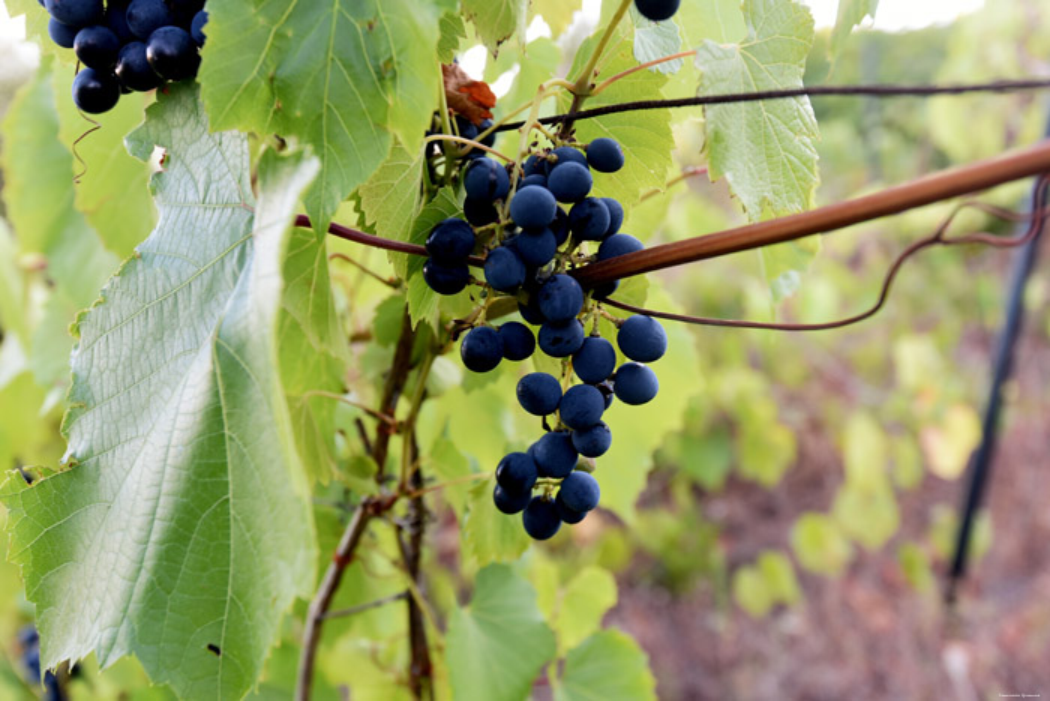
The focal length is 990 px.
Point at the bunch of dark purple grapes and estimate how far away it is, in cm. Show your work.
Pixel: (558, 315)
Edge pixels: (531, 156), (573, 523)
Span in the image = sqrt((573 - 531)^2 + (523 - 156)^2) = 369 px
Real span ≈ 12.0 cm
Distance from the camera = focal length * real span / span in the image = 990 * 12.0 / 369 = 32.2 cm
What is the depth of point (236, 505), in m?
0.284
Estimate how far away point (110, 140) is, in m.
0.423
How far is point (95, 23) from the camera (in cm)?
32.2
